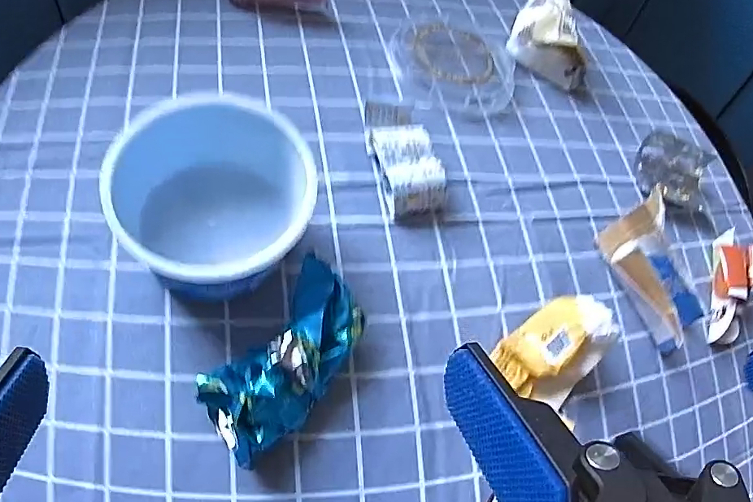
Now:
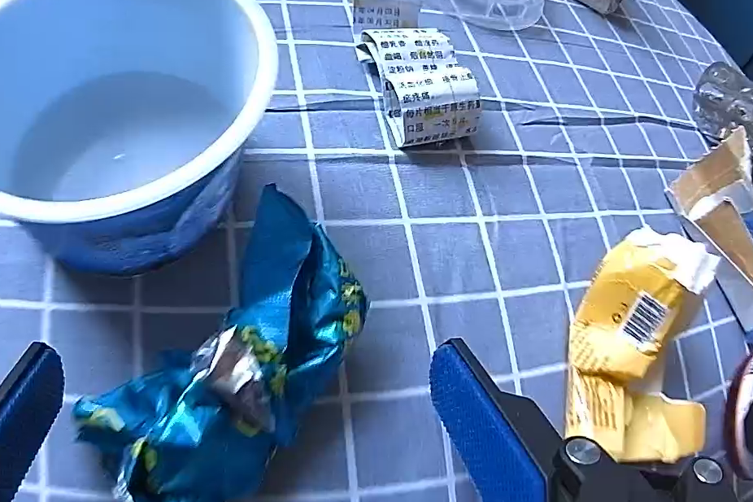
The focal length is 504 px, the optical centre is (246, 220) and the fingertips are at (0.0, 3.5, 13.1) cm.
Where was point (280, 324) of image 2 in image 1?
[317, 331]
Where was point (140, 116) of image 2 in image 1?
[224, 199]
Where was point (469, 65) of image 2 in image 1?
[445, 153]
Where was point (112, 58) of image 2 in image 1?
[205, 160]
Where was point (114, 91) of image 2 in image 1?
[205, 181]
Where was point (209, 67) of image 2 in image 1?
[270, 171]
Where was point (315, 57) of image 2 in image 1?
[337, 147]
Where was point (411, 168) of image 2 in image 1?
[399, 230]
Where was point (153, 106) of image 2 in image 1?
[232, 192]
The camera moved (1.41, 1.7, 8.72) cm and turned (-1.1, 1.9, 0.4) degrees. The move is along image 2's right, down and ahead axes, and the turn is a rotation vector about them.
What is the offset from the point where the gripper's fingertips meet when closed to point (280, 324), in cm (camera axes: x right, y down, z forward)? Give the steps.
Match in image 1: (317, 331)
Lens distortion: small
Corrected for the turn = (317, 331) rotated by (1.1, -1.9, -0.4) degrees = (301, 320)
Disparity in x = 301 − 280 = 21 px
Pixels from centre = 301 − 246 = 55 px
Depth = (focal length × move right − pixels from centre × move ahead) / disparity = (504 × 1.41 − 55 × 8.72) / 21 = (710.64 − 479.6) / 21 = 231.04 / 21 = 11.0 cm
Right of the camera = (x − centre x) × depth / focal length = (280 − 246) × 11.0 / 504 = 0.7 cm
Down from the camera = (y − centre y) × depth / focal length = (324 − 220) × 11.0 / 504 = 2.3 cm
From the fingertips = (right, down, depth) − fingertips = (0.7, 2.3, 11.0) − (0.0, 3.5, 13.1) = (0.7, -1.2, -2.1) cm
Between the fingers? maybe
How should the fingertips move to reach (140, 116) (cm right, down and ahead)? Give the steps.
Match in image 1: (224, 199)
Lens distortion: small
Corrected for the turn = (224, 199) rotated by (1.1, -1.9, -0.4) degrees = (207, 189)
Disparity in y = 189 − 116 = 73 px
Pixels from centre = 189 − 220 = -31 px
Depth = (focal length × move down − pixels from centre × move ahead) / disparity = (504 × 1.7 − (-31) × 8.72) / 73 = (856.8 − (-270.32)) / 73 = 1127.12 / 73 = 15.4 cm
Right of the camera ≈ -3.4 cm
Down from the camera ≈ -3.3 cm
From the fingertips = (right, down, depth) − fingertips = (-3.4, -3.3, 15.4) − (0.0, 3.5, 13.1) = (-3.4, -6.8, 2.3) cm
Between the fingers? no
